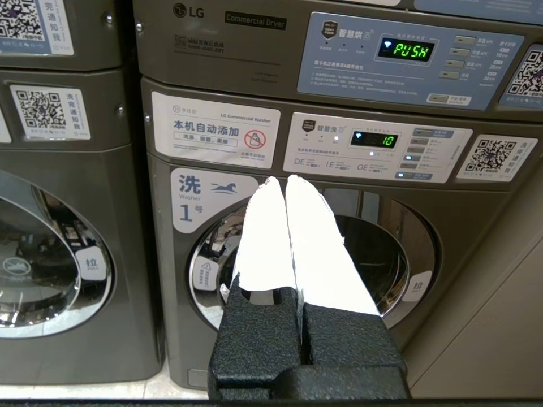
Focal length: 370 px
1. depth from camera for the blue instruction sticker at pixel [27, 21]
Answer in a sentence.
The range from the camera to the blue instruction sticker at pixel [27, 21] is 47.2 cm.
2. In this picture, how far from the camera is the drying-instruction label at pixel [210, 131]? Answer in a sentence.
The distance from the camera to the drying-instruction label at pixel [210, 131] is 56.0 cm.
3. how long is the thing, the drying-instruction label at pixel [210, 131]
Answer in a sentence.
Measured along its longest side, the drying-instruction label at pixel [210, 131] is about 18.8 cm.
